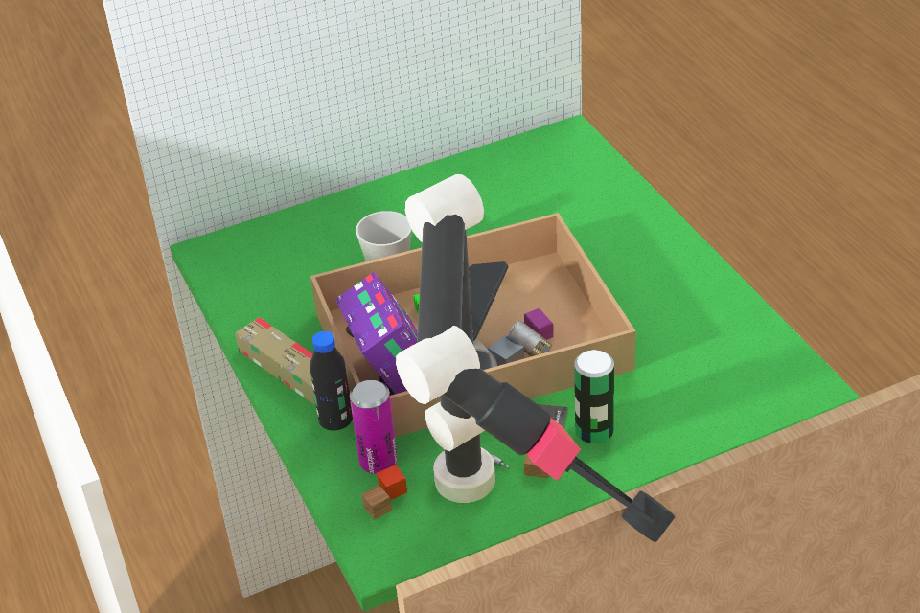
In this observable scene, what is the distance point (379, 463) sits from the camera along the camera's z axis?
2.119 m

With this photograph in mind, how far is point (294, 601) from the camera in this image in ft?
10.325

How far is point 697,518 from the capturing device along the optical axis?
6.017ft

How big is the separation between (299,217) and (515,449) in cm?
99.1

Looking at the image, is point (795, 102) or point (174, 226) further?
point (795, 102)

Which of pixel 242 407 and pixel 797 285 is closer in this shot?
pixel 242 407

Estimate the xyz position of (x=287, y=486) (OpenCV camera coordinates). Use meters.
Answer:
(-0.333, 0.348, 3.026)

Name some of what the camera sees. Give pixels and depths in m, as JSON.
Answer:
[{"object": "cube", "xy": [377, 502], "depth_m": 2.061}, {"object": "bottle", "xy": [330, 383], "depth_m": 2.147}]

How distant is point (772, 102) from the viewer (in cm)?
439.2

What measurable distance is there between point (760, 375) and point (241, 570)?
4.257 feet

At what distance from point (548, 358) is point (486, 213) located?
1.463ft

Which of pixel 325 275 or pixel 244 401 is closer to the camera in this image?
pixel 325 275

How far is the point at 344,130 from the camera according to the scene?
259.2 cm

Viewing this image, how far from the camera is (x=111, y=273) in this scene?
13.066ft

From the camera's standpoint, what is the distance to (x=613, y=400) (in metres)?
2.128

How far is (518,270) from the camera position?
2.447 metres

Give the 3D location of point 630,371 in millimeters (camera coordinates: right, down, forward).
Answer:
(246, 94, 2263)

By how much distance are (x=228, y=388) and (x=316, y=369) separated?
71.2 centimetres
